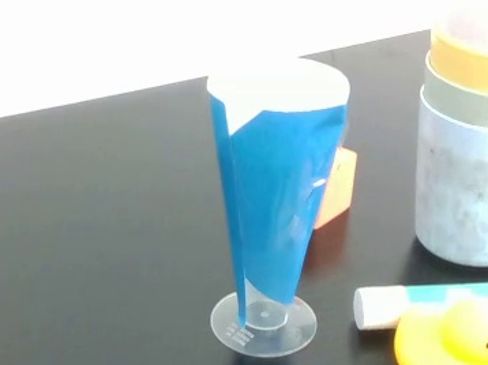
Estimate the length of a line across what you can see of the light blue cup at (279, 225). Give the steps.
Actual span: about 13.5 cm
Endpoints: (277, 62), (282, 354)
Span in pixels = sqrt((282 - 277)^2 + (354 - 62)^2) = 292 px
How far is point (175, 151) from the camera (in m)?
0.573
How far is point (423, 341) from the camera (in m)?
0.371
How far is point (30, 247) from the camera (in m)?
0.472
